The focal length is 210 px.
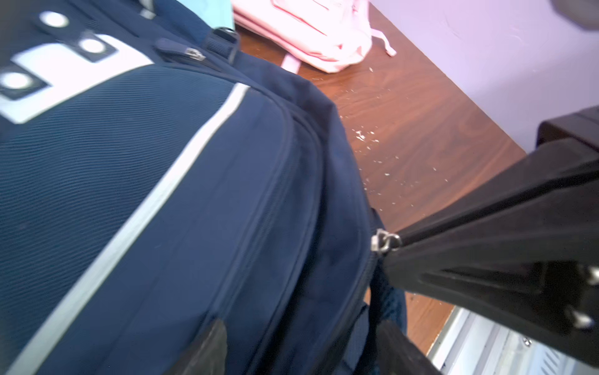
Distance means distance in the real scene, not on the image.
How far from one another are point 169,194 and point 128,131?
0.041 metres

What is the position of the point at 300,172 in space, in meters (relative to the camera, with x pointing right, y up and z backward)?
(0.001, 0.011, -0.144)

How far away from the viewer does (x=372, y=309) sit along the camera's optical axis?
0.408ft

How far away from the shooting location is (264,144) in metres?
0.133

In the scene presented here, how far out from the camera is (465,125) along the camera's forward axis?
418mm

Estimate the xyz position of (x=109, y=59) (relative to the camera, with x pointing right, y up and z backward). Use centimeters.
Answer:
(-12.1, 7.9, -13.4)

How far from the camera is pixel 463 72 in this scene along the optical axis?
1.554 feet

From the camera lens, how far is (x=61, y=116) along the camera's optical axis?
4.11 inches

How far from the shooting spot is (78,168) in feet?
0.318

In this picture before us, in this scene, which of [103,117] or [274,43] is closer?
[103,117]

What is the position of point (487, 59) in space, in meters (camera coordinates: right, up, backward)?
(0.396, 0.257, -0.440)

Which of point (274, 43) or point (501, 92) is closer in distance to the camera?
point (274, 43)

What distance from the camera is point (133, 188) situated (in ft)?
0.333

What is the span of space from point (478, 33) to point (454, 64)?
0.201ft

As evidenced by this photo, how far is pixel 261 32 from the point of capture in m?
0.296

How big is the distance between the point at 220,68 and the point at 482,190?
0.209 metres

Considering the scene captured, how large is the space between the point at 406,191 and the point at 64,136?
1.069 feet

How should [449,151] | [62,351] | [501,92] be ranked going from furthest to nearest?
[501,92]
[449,151]
[62,351]

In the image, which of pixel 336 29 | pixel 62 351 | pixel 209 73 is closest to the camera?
pixel 62 351

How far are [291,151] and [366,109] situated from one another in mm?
258

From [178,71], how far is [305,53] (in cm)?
22.4

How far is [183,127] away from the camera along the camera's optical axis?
0.403ft
